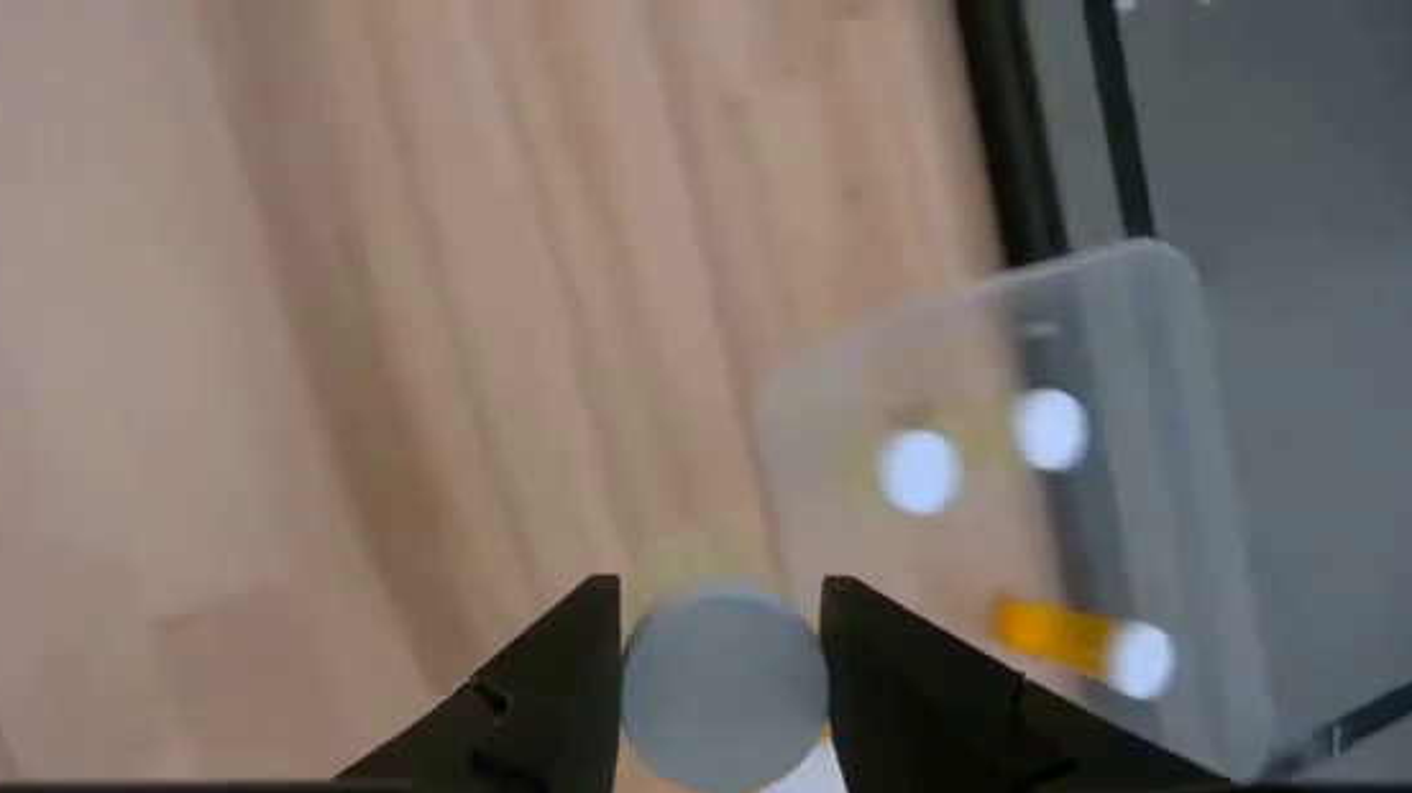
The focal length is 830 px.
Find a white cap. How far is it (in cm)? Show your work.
Position in the image: (1144, 648)
Endpoints: (1132, 697), (1150, 625)
Size in pixels = sqrt((1150 - 1132)^2 + (697 - 625)^2) = 74 px
Actual size: about 2.9 cm
Distance = focal length * actual size / size in pixels = 830 * 2.9 / 74 = 32.5 cm
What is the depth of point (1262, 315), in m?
0.411
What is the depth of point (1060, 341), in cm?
36.1
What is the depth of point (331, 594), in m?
0.277
